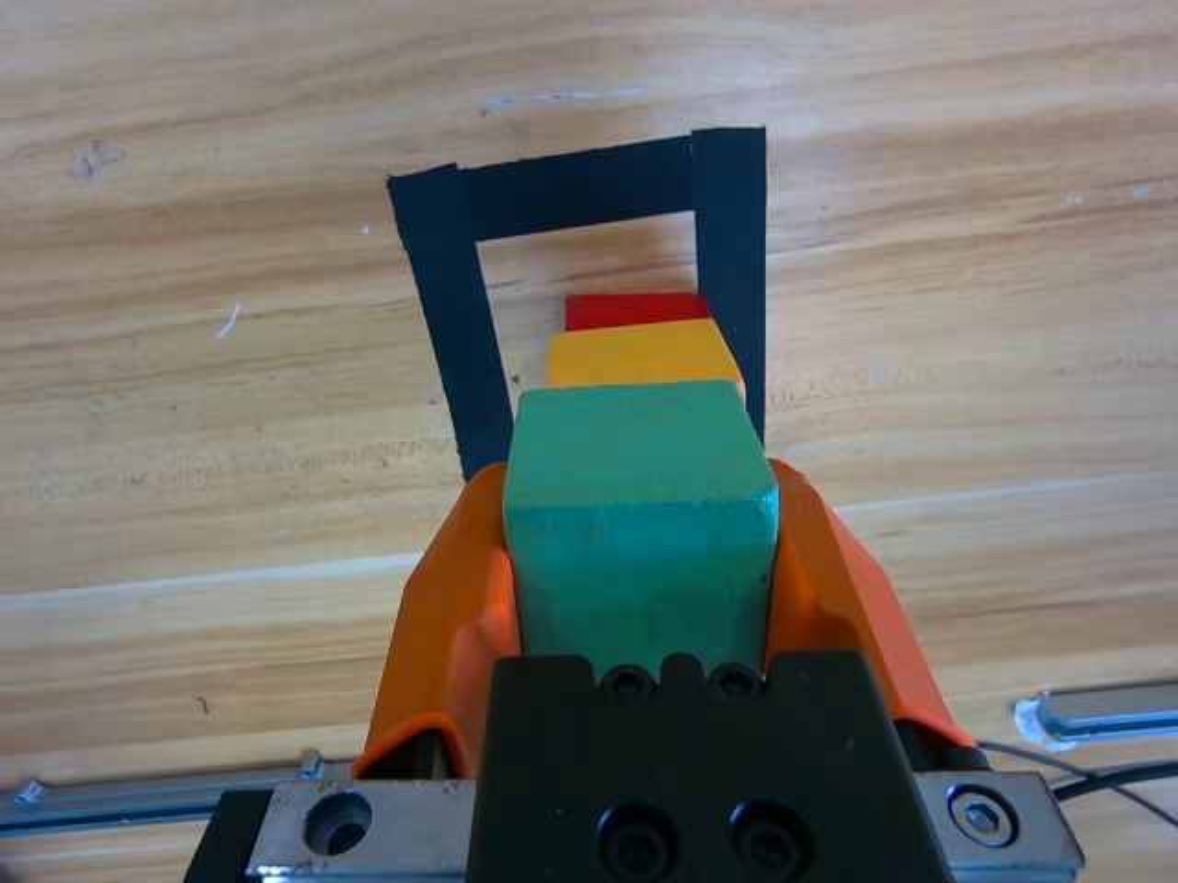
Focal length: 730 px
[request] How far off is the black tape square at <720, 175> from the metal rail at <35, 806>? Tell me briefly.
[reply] It's about 39.7 centimeters.
